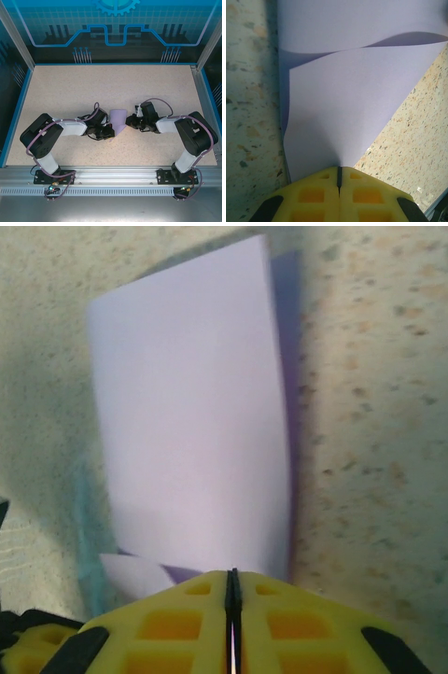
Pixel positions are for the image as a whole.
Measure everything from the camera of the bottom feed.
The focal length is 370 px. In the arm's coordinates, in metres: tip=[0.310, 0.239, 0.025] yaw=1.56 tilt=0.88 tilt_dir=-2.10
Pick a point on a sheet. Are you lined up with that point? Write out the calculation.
Sheet: at (189, 412)
Where the gripper would land if it went straight down: (274, 571)
Offset right in the picture ≈ -0.031 m
Offset up in the picture ≈ 0.046 m
Picture right, in the arm's axes = (cos(yaw), sin(yaw)) = (cos(1.56), sin(1.56)) = (0.011, 1.000)
Picture up, in the arm's axes = (-sin(yaw), cos(yaw)) = (-1.000, 0.011)
Move = offset right × picture right + offset up × picture up = -0.031 × (0.011, 1.000) + 0.046 × (-1.000, 0.011) = (-0.046, -0.030) m
Target = tip + move = (0.310, 0.239) + (-0.046, -0.030) = (0.264, 0.209) m
Length of the move = √((-0.046)² + (-0.030)²) = 0.055 m
Lined up (within 0.02 m)? 0.055 ≥ 0.02, so no
